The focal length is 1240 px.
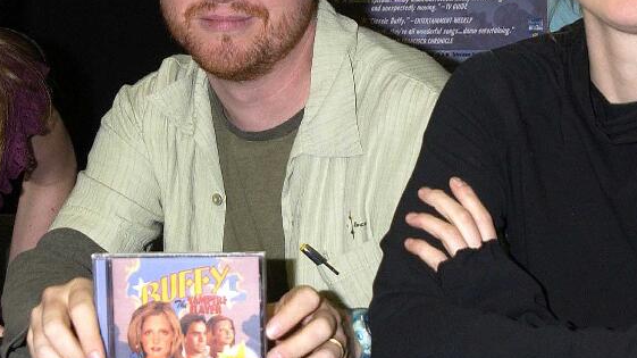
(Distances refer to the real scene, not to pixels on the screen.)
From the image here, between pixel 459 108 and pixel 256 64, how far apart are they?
44cm

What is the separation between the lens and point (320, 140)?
2.05m

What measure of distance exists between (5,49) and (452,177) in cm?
119

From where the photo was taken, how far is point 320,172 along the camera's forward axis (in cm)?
206

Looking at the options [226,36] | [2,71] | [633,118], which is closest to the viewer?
[633,118]

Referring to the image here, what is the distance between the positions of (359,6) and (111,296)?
174cm

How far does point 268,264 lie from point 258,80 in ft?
1.08

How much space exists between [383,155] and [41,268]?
0.58 m

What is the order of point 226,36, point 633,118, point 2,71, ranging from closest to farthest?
point 633,118
point 226,36
point 2,71

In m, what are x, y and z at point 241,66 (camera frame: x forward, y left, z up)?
(2.05, 0.13, 0.19)

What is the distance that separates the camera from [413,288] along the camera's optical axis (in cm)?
154

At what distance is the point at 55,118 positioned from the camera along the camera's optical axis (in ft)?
8.21

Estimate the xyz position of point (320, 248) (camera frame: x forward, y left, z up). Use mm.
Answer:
(2067, -4, -115)

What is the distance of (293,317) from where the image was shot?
1.47 meters

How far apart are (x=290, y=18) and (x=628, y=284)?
0.74 metres

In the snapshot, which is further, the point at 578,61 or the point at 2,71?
the point at 2,71

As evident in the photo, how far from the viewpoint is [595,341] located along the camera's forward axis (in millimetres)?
1343

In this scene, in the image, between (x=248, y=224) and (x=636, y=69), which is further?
(x=248, y=224)

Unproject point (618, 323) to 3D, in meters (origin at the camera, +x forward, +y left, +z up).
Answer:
(1.66, -0.40, -0.19)

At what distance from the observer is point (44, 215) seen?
253 centimetres

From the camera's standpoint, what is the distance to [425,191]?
161 centimetres

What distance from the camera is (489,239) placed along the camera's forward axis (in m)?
1.56

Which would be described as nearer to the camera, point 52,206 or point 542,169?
point 542,169
